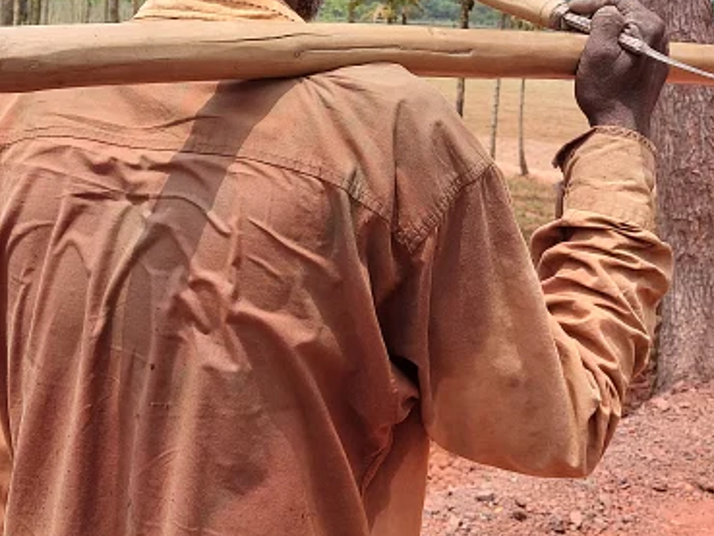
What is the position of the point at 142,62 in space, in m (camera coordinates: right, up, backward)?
(-0.23, 0.22, -1.06)

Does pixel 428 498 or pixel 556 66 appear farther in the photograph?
pixel 428 498

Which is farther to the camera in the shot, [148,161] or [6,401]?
[6,401]

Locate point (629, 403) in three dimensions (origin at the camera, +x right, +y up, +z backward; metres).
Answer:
(1.64, -0.81, -6.67)

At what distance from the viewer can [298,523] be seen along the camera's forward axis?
1.14 meters

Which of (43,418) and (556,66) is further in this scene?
(556,66)

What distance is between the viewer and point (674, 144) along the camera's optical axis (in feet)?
18.1

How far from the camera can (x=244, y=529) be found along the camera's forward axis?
1.13m

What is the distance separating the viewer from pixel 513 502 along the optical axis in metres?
4.71

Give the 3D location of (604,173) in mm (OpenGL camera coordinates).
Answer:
(317, 126, -1369)

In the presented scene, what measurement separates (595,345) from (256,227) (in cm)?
47

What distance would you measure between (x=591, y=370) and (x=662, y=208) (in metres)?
4.69

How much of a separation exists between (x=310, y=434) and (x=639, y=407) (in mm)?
5091

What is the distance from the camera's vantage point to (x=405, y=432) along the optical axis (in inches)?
48.9

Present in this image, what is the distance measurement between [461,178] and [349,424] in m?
0.30

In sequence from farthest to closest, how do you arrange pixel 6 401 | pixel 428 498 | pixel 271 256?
pixel 428 498
pixel 6 401
pixel 271 256

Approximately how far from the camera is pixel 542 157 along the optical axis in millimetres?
20058

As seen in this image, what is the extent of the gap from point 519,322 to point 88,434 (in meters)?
0.49

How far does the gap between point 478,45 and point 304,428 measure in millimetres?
643

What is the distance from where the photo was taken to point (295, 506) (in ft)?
3.72

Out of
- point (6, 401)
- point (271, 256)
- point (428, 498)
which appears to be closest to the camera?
point (271, 256)

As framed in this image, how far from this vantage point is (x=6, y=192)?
3.74 ft

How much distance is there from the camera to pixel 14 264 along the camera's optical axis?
3.77 feet
